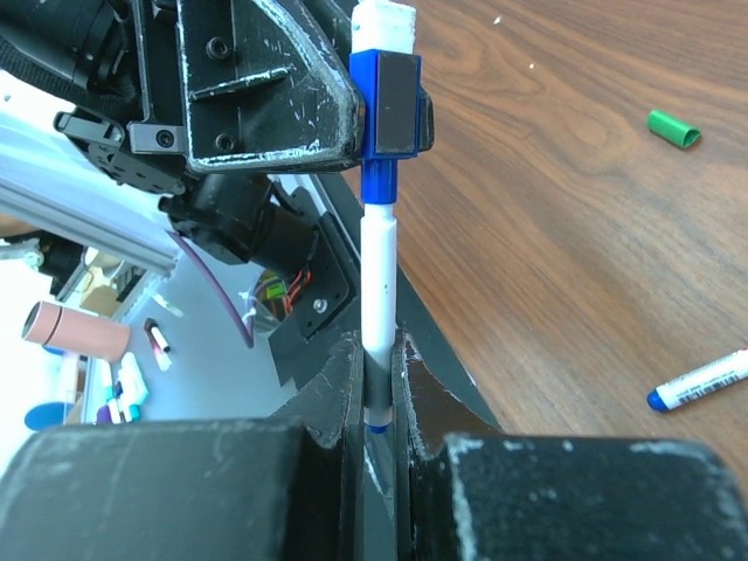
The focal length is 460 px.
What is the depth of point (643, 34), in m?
0.32
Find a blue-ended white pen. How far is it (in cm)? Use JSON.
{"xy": [726, 371], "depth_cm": 21.3}
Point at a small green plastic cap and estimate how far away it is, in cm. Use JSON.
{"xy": [676, 131], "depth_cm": 27.0}
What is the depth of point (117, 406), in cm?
66.0
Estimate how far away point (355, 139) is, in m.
0.10
